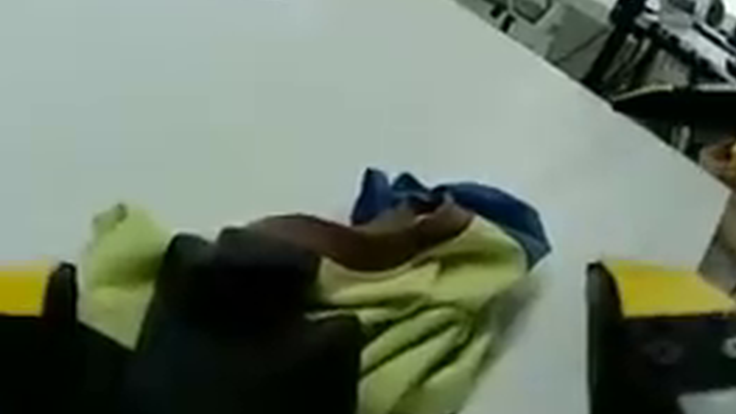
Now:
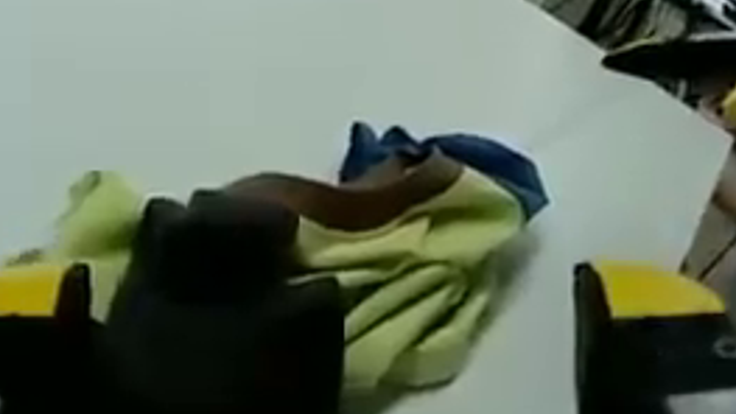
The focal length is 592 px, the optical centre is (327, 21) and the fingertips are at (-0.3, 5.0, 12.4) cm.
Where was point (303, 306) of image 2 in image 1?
[323, 340]
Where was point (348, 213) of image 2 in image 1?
[362, 255]
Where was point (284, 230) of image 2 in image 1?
[305, 269]
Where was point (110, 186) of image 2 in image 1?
[135, 219]
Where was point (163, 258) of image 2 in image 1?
[188, 291]
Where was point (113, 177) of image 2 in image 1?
[138, 211]
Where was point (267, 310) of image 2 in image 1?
[287, 343]
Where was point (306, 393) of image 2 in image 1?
out of view
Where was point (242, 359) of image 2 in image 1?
[264, 387]
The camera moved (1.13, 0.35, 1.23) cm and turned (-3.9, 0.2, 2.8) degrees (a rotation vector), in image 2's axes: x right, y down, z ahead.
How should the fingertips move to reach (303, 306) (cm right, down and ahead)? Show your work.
Same point in image 1: (323, 340)
Lens distortion: too large to triangulate
Depth ≈ 19.5 cm
Right of the camera ≈ -0.9 cm
Down from the camera ≈ 10.2 cm
Offset = (right, down, depth) - fingertips = (-0.9, 10.2, 19.5) - (-0.3, 5.0, 12.4) = (-0.6, 5.2, 7.1) cm
Would closing now pinch that exact spot? no
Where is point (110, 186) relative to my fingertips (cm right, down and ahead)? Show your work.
Same point in image 1: (135, 219)
Lens distortion: large, but it mostly cancels out here
With the camera's turn undone = (135, 219) rotated by (3.9, -0.2, -2.8) degrees = (145, 184)
Parallax in x = 145 - 110 = 35 px
Pixels from centre = 145 - 327 = -182 px
Depth = (focal length · move right - pixels from centre · move ahead) / parallax = (592 · 1.13 - (-182) · 1.23) / 35 = (668.96 - (-223.86)) / 35 = 892.82 / 35 = 25.5 cm
Right of the camera ≈ -10.1 cm
Down from the camera ≈ 7.7 cm
Offset = (right, down, depth) - fingertips = (-10.1, 7.7, 25.5) - (-0.3, 5.0, 12.4) = (-9.8, 2.7, 13.1) cm
Would closing now pinch that exact spot? no
